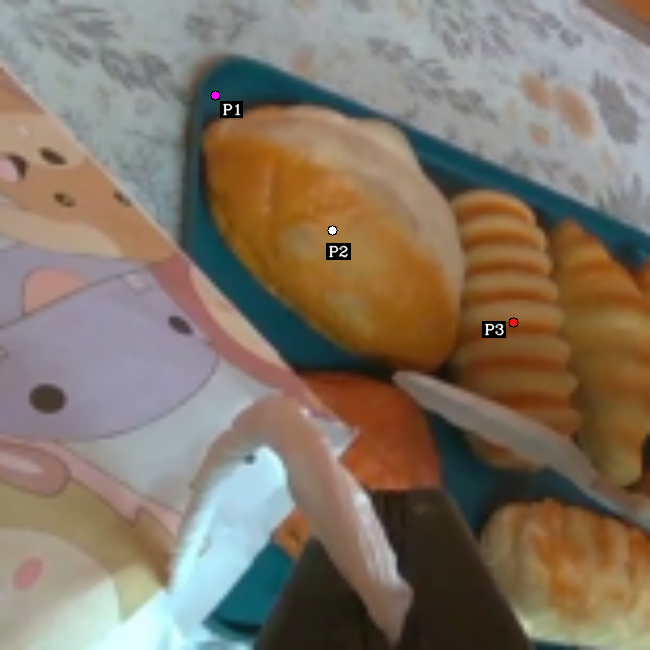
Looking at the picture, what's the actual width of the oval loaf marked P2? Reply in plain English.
From the image, the width of the oval loaf marked P2 is estimated at 8.9 cm.
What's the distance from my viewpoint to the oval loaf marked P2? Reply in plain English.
Seen from the camera, the oval loaf marked P2 lies at a depth of 43.4 cm.
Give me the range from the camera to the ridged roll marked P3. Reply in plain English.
The distance between the camera and the ridged roll marked P3 comes out to 50.6 cm.
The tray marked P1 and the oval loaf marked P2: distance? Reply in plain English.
The 3D distance between the tray marked P1 and the oval loaf marked P2 comes to 10.4 cm.
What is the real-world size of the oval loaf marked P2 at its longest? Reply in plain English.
At its longest, the oval loaf marked P2 measures roughly 14.5 cm.
